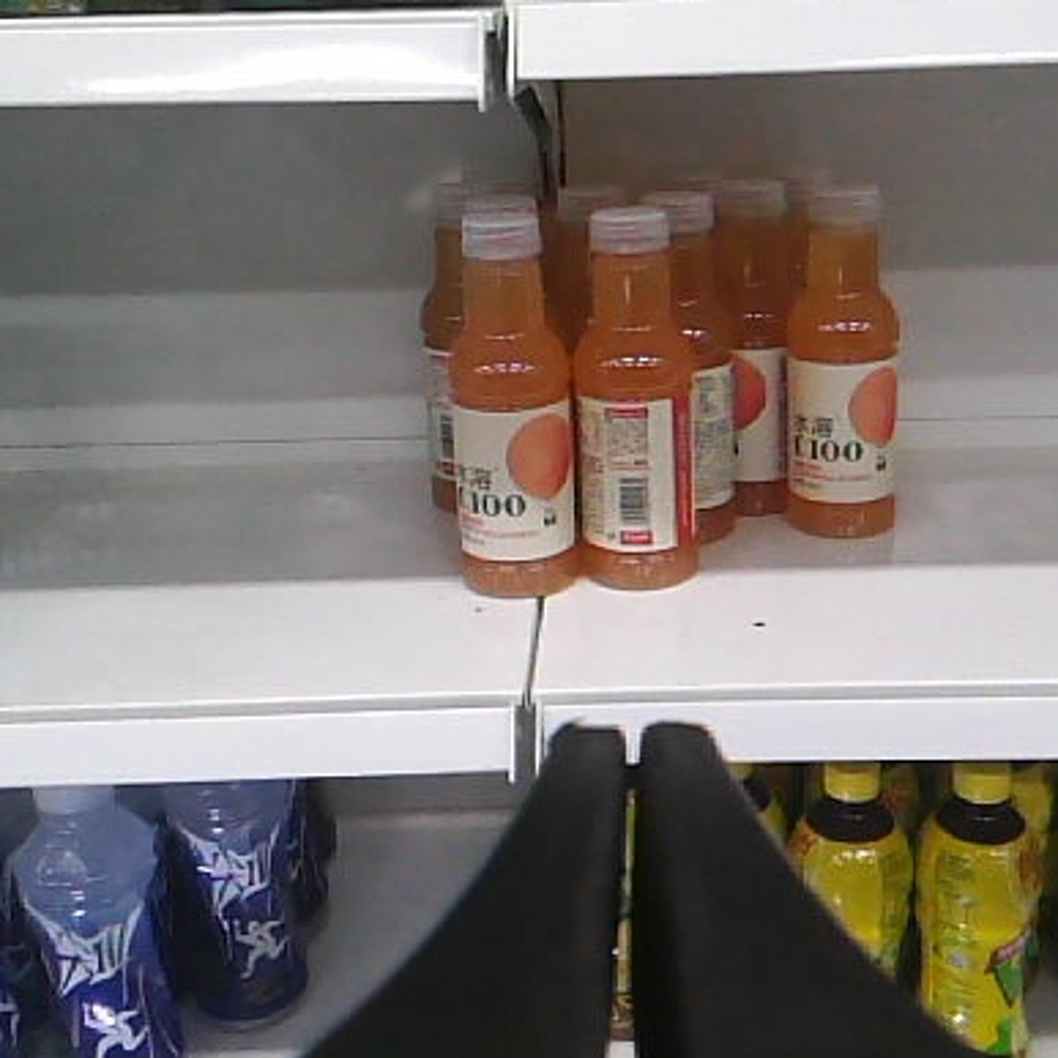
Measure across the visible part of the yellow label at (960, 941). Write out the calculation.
True size ~ 5.4 cm
Opposite edges: (922, 941), (1026, 941)
Size in the image = 1026 - 922 = 104 px
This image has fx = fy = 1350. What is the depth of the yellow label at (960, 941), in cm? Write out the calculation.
Distance from the camera = focal length * true size / size in the image = 1350 * 5.4 / 104 = 70.1 cm
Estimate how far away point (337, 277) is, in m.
0.902
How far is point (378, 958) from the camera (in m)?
0.898
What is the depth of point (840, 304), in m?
0.749
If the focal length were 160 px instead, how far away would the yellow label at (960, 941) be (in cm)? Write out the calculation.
Distance from the camera = focal length * true size / size in the image = 160 * 5.4 / 104 = 8.3 cm
